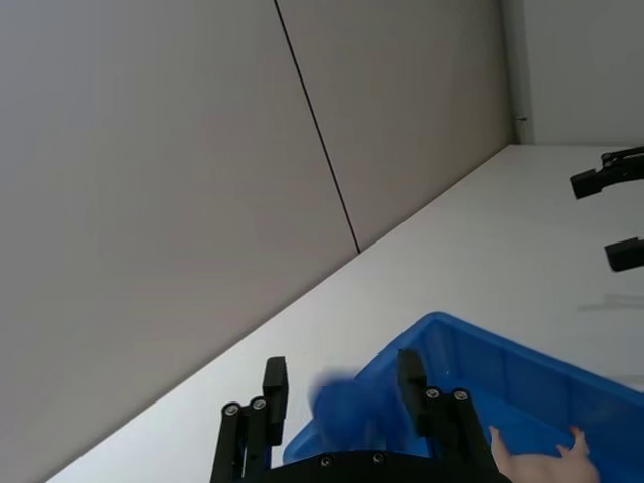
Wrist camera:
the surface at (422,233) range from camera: 0.59 m
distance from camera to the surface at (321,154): 0.56 m
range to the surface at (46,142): 0.37 m
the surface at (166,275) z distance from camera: 0.46 m
